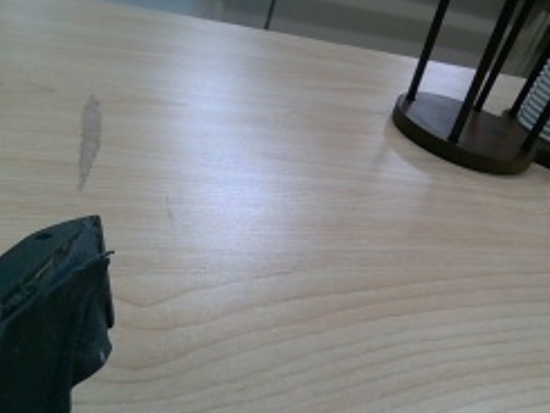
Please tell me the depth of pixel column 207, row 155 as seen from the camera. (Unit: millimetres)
249mm

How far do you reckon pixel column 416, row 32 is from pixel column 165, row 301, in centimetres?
171.6cm

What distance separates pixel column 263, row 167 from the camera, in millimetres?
253mm

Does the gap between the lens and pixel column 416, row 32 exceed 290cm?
no

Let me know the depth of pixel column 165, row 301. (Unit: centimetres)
16.2cm

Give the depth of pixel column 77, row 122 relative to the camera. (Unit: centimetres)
24.6cm

